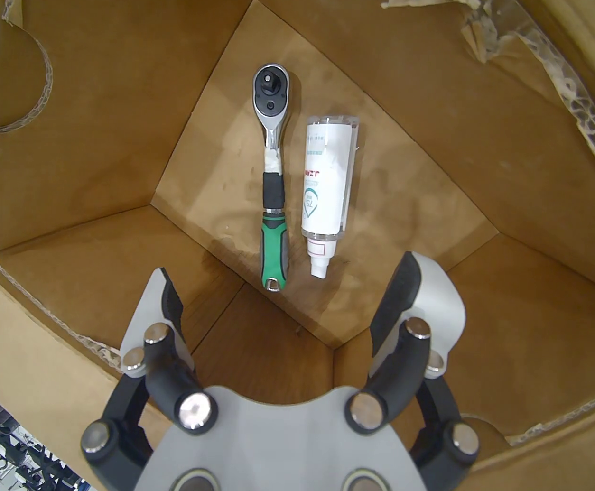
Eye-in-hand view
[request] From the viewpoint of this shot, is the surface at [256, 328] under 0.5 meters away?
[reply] Yes.
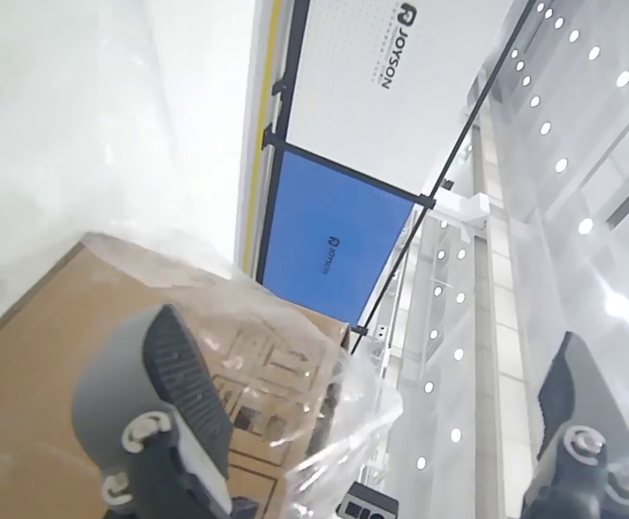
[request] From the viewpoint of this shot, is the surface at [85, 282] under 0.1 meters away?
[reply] No.
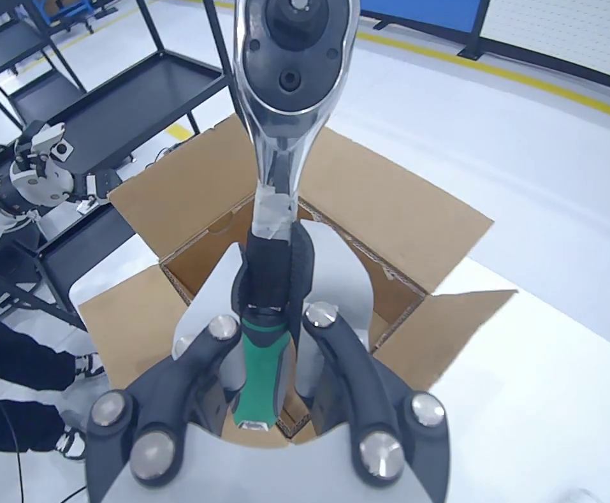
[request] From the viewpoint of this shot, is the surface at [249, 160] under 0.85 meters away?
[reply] Yes.
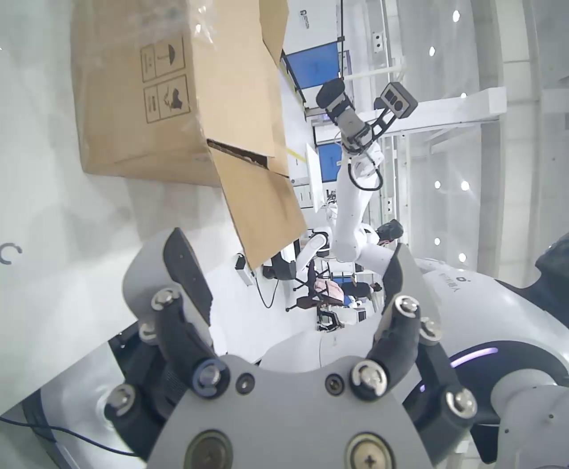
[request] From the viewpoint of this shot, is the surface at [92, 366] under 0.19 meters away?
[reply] No.
